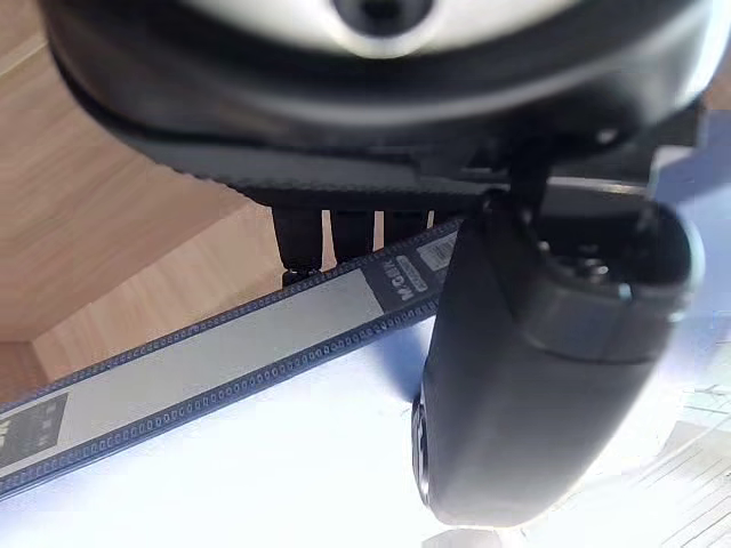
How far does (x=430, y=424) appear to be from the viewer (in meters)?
0.07

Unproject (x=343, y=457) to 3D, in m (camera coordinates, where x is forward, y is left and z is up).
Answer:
(0.104, 0.011, -0.051)

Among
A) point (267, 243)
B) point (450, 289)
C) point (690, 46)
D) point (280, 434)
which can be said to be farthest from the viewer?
point (267, 243)

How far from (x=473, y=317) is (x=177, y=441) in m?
0.08

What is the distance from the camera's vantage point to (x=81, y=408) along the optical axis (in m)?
0.09

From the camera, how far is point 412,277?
0.09m

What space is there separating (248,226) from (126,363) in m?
0.53

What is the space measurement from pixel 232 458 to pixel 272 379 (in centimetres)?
2.9

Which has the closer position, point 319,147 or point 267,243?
point 319,147

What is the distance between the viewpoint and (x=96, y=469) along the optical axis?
0.08m

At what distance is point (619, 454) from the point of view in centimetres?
14.7

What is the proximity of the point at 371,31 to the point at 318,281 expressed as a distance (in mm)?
72

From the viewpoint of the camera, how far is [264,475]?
0.322 feet

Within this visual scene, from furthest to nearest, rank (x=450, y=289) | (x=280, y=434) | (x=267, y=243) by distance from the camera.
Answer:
1. (x=267, y=243)
2. (x=280, y=434)
3. (x=450, y=289)

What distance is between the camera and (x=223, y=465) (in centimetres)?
9.0

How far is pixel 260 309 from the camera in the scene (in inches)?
3.88

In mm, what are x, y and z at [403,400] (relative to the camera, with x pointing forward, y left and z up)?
(94, -6, -30)

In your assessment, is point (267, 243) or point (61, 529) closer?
point (61, 529)

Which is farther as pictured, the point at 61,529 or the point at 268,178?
the point at 61,529

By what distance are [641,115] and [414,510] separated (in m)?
0.15

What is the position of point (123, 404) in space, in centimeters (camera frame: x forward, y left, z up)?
(8.7, 6.6, -2.9)

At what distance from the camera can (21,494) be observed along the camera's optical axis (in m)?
0.08
